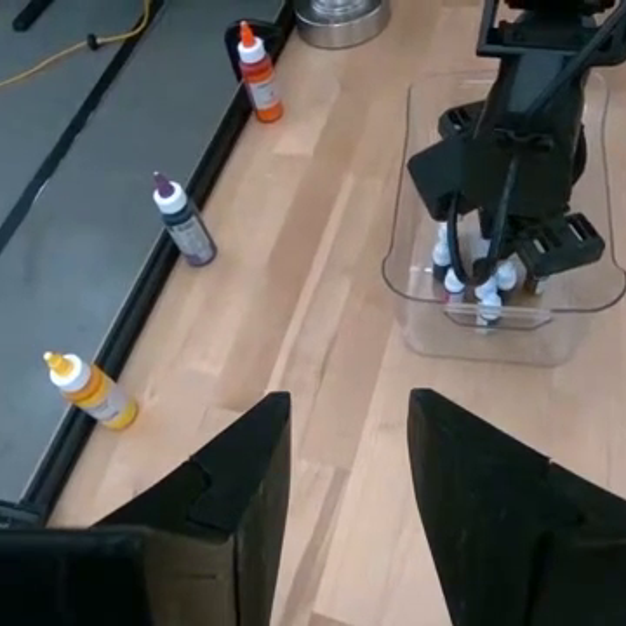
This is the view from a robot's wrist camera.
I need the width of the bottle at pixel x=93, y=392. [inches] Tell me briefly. Best guess: 1.3 inches.
